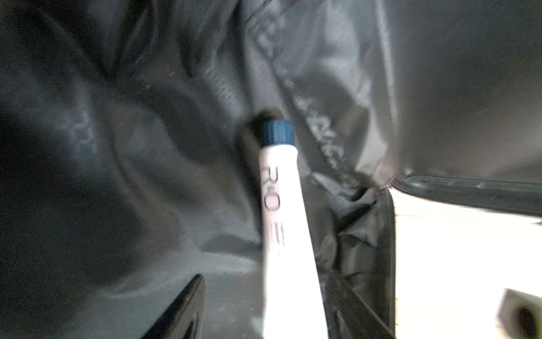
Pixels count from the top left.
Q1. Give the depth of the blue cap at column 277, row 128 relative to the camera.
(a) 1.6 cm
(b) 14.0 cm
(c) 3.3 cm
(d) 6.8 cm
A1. b

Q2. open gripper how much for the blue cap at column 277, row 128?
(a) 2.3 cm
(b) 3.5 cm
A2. a

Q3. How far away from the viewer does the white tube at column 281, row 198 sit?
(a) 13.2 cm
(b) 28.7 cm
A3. a

